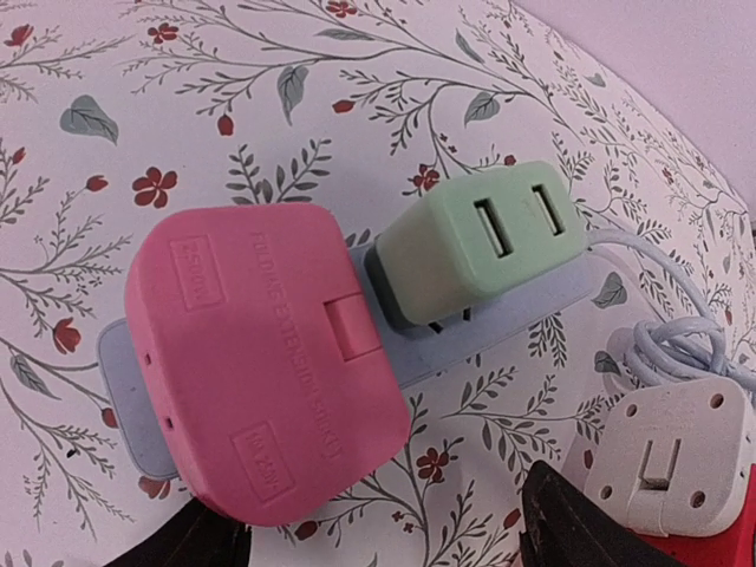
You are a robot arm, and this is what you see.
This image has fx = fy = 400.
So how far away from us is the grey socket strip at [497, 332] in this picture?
~13.5 centimeters

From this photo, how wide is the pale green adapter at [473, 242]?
~2.5 centimeters

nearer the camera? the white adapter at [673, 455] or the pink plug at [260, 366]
the pink plug

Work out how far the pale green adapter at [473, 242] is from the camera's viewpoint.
~7.6 centimeters

